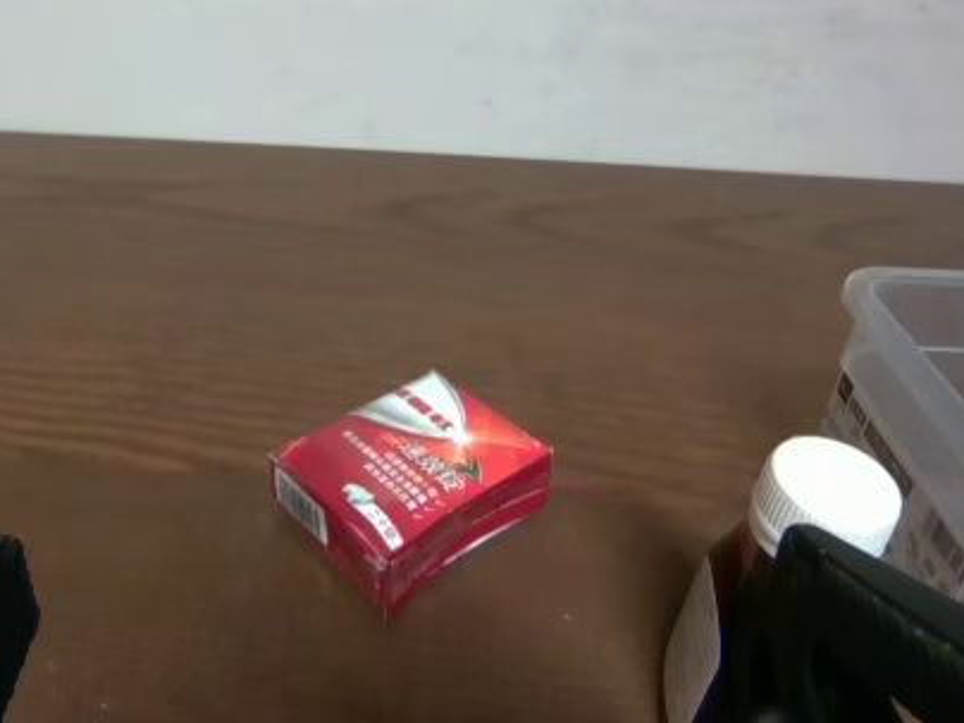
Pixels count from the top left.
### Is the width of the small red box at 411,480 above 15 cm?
no

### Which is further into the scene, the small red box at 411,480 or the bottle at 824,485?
small red box

